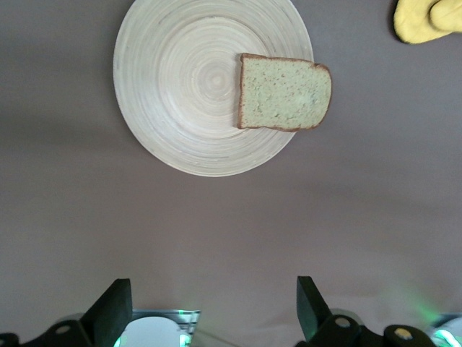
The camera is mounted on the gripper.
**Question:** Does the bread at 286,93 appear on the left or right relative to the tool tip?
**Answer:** right

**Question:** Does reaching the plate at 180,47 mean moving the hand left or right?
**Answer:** left

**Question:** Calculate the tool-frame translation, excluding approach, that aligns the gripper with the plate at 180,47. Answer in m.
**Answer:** left 0.068; up 0.230

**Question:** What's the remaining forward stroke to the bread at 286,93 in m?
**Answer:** 0.288

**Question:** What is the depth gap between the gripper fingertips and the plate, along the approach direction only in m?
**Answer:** 0.268

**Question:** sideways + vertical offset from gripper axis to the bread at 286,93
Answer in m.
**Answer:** right 0.093; up 0.167

